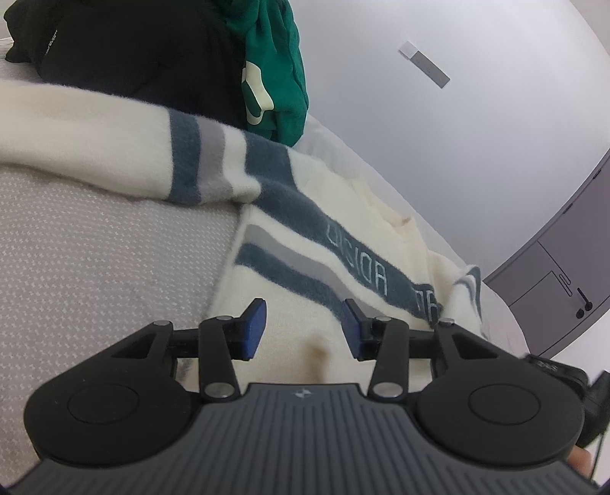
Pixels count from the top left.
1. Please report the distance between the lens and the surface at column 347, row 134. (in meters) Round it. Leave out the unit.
1.7
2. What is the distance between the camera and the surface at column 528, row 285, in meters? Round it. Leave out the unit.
1.5
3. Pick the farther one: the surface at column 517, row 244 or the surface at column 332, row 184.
surface at column 517, row 244
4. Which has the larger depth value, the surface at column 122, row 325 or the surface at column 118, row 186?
surface at column 118, row 186
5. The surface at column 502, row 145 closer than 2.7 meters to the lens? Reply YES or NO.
YES
